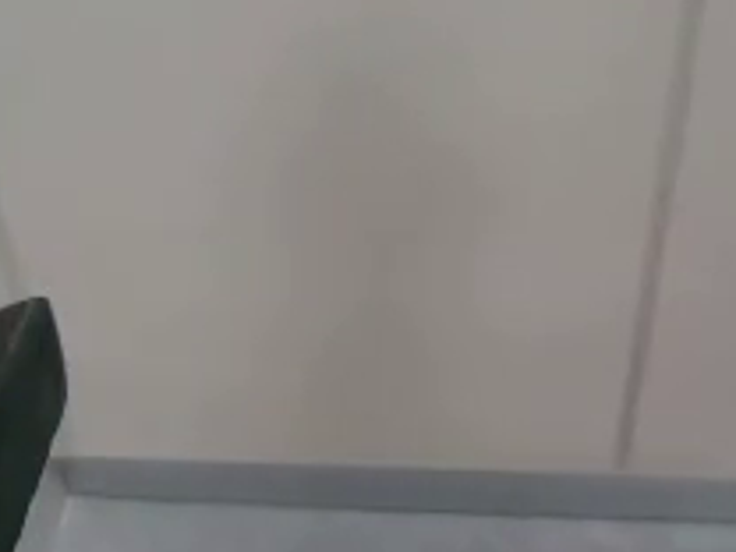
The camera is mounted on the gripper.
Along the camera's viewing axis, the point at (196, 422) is 81.3 cm out.
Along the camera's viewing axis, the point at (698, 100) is 64.4 cm out.
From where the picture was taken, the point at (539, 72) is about 64.0 cm away.
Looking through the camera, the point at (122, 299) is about 75.0 cm away.
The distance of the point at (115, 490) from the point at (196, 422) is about 17.4 cm.
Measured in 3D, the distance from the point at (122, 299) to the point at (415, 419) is 21.8 cm.
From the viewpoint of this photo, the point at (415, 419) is 80.6 cm away.
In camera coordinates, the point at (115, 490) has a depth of 94.5 cm.
